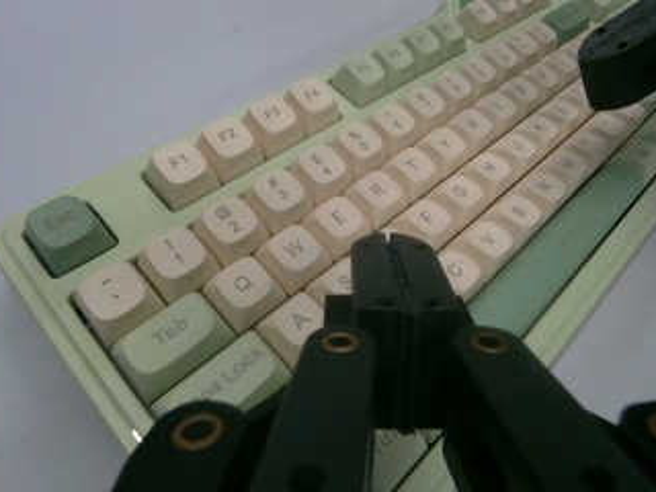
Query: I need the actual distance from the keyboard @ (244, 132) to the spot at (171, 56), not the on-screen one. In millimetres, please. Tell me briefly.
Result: 117 mm or so.
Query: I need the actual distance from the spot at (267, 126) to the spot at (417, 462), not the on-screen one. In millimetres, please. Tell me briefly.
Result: 115 mm or so.
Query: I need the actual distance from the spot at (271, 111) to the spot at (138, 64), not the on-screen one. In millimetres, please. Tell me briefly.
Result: 114 mm or so.
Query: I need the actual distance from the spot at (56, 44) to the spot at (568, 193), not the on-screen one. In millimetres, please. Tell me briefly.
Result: 257 mm or so.
